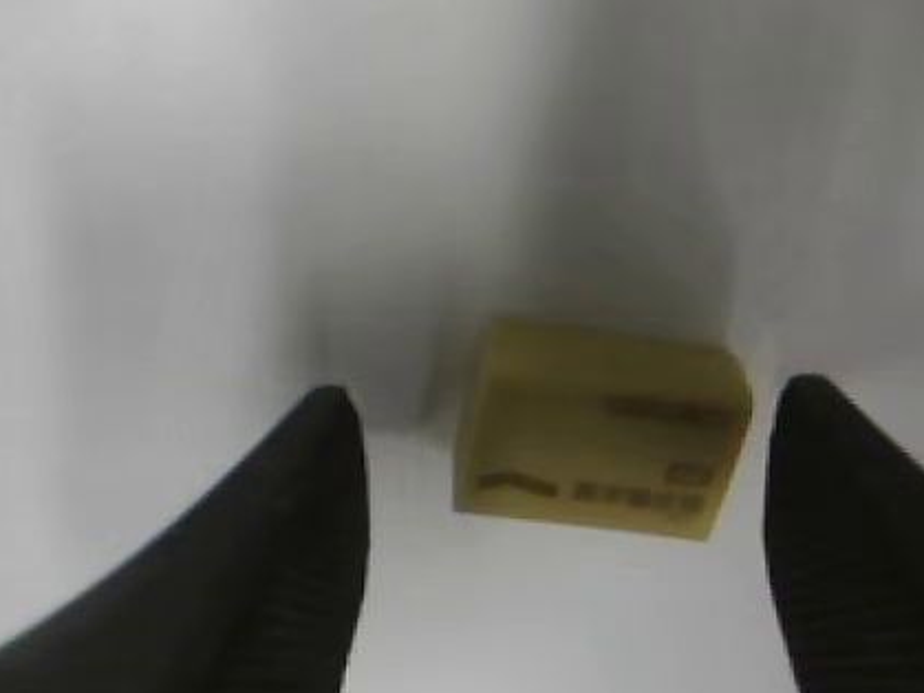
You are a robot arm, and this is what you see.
How wide should I open the fingers to get around the yellow eraser? Roughly is fine.
1 inch

What's the depth to the yellow eraser? Roughly is fine.
5 inches

